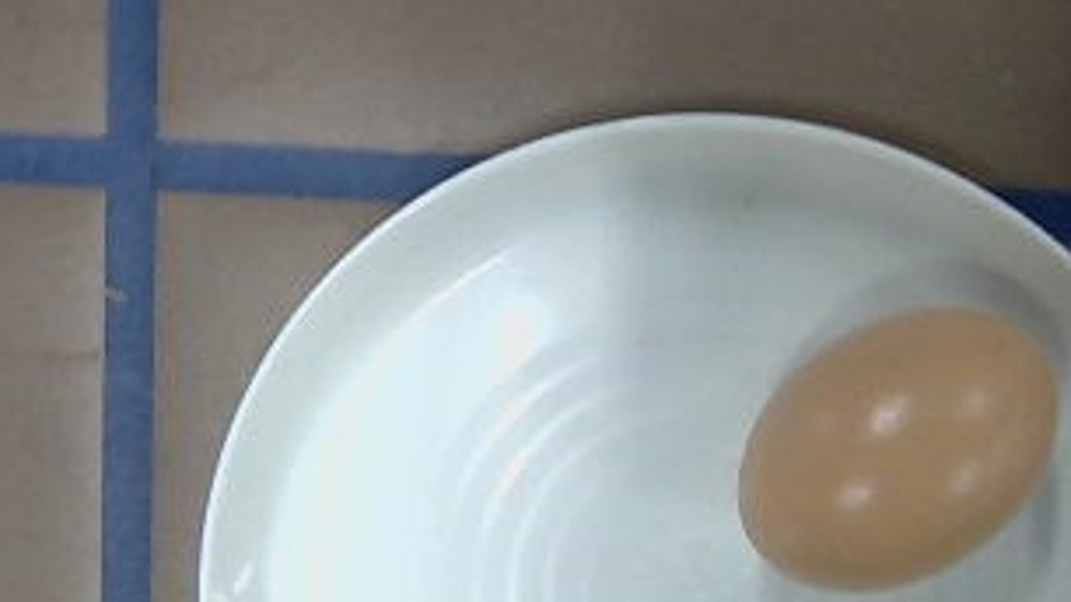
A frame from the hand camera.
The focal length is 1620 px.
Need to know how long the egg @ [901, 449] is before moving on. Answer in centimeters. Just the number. 6.2
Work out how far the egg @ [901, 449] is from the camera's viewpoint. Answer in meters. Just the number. 0.281
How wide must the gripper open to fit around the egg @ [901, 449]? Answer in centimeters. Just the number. 4.4
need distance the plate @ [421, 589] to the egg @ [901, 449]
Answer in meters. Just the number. 0.093
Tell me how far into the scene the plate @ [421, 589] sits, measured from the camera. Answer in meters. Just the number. 0.303
